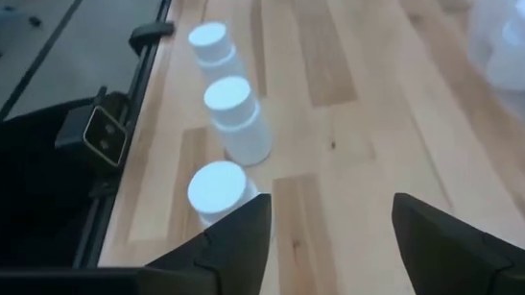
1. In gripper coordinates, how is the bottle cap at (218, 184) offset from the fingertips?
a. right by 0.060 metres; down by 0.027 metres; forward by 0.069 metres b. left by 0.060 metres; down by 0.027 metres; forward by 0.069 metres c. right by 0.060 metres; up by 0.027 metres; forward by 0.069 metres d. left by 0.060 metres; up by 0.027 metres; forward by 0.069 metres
b
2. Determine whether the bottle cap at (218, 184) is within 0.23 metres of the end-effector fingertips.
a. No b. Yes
b
